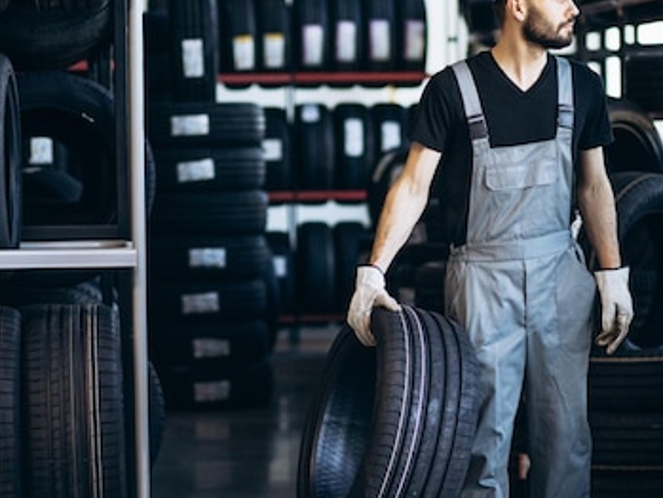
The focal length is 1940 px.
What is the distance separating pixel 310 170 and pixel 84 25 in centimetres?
690

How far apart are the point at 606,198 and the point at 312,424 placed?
102cm

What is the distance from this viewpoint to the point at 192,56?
9871 millimetres

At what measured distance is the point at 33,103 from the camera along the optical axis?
6706 mm

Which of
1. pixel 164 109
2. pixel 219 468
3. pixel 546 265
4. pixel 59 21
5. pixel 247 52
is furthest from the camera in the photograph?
pixel 247 52

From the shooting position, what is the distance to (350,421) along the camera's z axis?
5.37 meters

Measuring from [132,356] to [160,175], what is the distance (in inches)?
158

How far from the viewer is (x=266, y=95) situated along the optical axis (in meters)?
15.0

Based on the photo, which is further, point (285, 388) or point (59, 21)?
point (285, 388)

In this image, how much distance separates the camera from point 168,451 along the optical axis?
28.5 ft

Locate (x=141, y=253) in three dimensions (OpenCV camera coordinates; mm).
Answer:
(-560, 14, 5704)

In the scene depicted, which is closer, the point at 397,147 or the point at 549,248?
the point at 549,248

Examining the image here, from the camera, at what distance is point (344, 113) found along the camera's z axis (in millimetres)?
13432

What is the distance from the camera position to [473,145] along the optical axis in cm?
512

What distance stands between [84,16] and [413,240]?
4.31m

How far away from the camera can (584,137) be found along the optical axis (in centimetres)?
528

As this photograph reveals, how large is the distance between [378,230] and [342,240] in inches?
321

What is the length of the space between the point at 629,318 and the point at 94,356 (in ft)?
5.17

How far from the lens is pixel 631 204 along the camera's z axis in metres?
7.08

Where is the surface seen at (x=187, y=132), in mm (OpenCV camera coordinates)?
(-741, -600, 9962)

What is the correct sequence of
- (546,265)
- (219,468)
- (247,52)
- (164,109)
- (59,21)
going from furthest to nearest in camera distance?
(247,52) → (164,109) → (219,468) → (59,21) → (546,265)

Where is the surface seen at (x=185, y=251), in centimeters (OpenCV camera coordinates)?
(-76, 1, 1012)

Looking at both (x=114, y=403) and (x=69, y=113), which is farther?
(x=69, y=113)
